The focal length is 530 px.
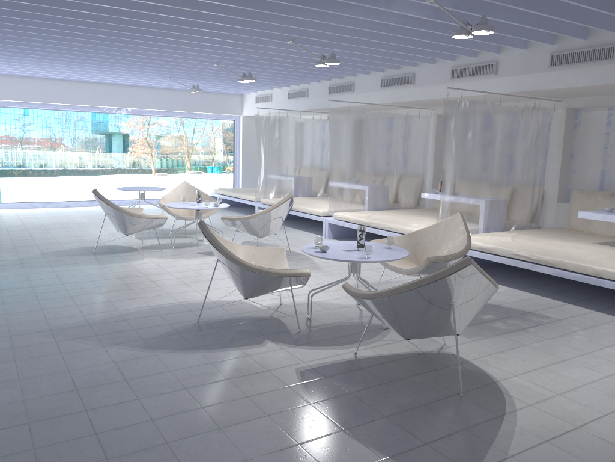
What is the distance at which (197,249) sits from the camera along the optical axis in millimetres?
6714

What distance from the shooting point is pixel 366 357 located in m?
3.37

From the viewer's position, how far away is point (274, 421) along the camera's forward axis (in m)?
2.55

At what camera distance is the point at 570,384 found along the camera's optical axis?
3.06 metres

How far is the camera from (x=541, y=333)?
3.91 meters

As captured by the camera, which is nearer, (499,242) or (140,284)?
(140,284)

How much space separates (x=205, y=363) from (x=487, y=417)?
1.61 m

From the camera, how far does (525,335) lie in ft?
12.7

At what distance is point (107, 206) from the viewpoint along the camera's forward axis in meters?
6.14

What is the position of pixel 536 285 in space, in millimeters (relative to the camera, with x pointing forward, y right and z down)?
(5355, 2304, 546)

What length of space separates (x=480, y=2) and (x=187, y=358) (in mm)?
3710

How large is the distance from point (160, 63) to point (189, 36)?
83.5 inches

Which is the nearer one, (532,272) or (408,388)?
(408,388)

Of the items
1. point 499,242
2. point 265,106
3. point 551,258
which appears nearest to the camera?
point 551,258

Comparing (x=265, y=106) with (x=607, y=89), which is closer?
(x=607, y=89)

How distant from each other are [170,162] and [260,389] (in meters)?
11.1

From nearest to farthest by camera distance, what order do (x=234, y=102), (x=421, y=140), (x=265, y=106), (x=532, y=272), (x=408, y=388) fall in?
(x=408, y=388) → (x=532, y=272) → (x=421, y=140) → (x=265, y=106) → (x=234, y=102)

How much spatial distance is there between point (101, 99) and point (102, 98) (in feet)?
0.09

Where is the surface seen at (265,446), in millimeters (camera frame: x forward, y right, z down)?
(2334, -183, 941)

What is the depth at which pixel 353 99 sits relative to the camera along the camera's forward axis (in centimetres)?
867

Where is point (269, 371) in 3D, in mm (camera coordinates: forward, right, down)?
(3113, -223, 820)

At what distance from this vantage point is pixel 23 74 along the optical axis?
9747mm

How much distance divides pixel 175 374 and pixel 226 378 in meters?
0.30
